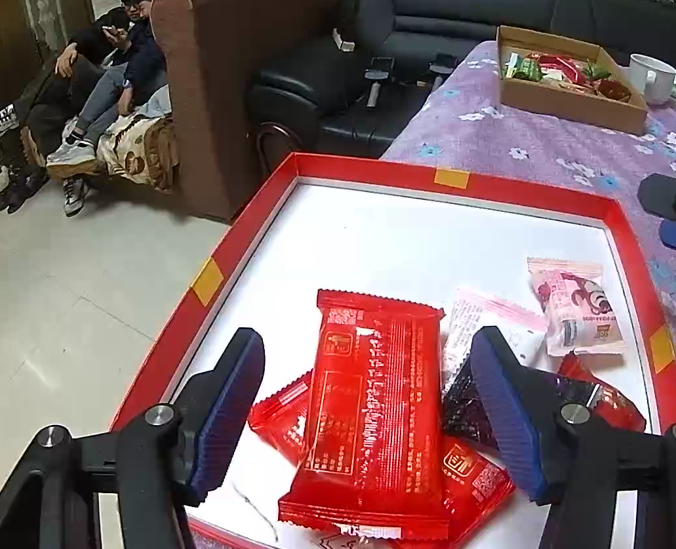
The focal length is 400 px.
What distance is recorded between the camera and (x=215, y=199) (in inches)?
57.49

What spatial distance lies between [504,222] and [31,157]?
7.643ft

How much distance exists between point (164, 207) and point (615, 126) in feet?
5.771

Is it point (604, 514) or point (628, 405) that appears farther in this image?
point (628, 405)

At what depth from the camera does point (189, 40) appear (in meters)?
1.007

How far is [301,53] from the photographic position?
1.344 metres

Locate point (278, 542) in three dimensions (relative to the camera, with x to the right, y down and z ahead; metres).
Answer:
(-0.028, 0.117, 0.146)

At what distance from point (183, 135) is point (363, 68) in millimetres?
691

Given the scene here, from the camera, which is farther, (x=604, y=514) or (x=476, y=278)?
(x=476, y=278)

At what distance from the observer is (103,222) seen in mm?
1701

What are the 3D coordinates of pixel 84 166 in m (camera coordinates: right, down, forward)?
(-1.146, -0.441, 1.507)

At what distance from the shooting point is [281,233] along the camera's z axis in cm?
28.4

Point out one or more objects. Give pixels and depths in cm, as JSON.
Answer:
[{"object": "large red snack packet", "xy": [370, 414], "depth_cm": 15.2}, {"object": "cardboard box", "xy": [573, 100], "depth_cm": 39.5}, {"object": "pink packet", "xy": [573, 306], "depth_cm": 19.1}, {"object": "white mug", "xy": [652, 77], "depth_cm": 41.2}, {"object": "dark purple packet", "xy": [461, 405], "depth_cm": 16.1}, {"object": "worktop", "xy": [570, 145], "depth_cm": 36.7}]

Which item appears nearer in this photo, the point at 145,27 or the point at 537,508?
the point at 537,508

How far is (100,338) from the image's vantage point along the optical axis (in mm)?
1252

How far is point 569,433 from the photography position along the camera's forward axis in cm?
6.5

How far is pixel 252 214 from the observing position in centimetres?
26.8

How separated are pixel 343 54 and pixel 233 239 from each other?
53.98 inches
